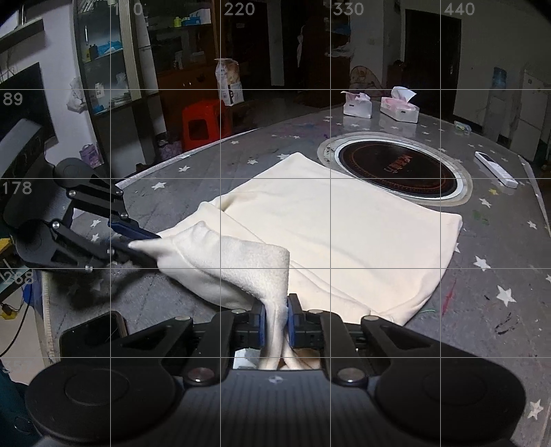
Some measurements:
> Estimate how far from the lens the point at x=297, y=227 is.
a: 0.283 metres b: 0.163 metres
a: 0.283 metres
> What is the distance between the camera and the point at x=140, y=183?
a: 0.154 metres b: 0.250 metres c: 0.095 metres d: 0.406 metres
d: 0.406 metres
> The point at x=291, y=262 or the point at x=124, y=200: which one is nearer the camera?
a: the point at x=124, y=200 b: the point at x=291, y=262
b: the point at x=291, y=262
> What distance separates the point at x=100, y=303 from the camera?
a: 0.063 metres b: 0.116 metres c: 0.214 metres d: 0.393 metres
c: 0.214 metres
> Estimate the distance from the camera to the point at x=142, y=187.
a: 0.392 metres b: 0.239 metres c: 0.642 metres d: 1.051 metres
a: 0.392 metres
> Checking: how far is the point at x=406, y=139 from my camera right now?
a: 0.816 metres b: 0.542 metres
b: 0.542 metres
